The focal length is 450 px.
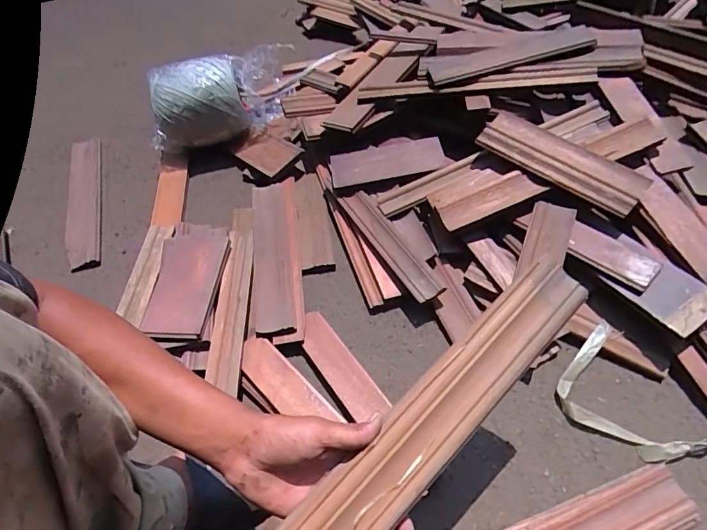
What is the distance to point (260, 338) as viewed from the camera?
0.701m

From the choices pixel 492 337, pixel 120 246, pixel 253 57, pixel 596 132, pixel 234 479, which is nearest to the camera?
pixel 234 479

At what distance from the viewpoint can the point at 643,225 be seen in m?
0.716

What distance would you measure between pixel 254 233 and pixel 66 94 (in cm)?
120.0

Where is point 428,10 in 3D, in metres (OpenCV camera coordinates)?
(0.185, -0.632, 1.114)

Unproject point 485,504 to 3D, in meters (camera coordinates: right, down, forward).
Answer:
(0.168, 0.306, 0.573)

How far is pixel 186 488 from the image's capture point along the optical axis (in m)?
0.548

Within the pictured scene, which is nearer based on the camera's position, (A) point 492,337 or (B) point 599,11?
(A) point 492,337

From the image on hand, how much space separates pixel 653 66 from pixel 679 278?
500 millimetres

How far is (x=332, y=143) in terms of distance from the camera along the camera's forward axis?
0.940 meters

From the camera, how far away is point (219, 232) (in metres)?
0.867

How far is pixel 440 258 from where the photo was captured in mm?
767

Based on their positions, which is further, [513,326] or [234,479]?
[513,326]

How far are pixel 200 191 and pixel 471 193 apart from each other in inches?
23.69

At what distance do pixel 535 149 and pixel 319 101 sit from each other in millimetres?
519

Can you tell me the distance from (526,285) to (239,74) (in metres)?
0.845

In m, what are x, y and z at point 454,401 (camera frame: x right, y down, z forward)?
(0.090, 0.121, 0.400)

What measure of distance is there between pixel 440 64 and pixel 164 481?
90.7 centimetres

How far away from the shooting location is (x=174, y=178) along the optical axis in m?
1.013

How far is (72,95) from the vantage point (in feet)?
5.091

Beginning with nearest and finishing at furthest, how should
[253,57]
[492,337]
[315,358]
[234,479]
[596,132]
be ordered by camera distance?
1. [234,479]
2. [492,337]
3. [315,358]
4. [596,132]
5. [253,57]

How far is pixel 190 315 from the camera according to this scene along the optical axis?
714 millimetres

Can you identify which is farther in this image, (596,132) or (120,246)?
(120,246)
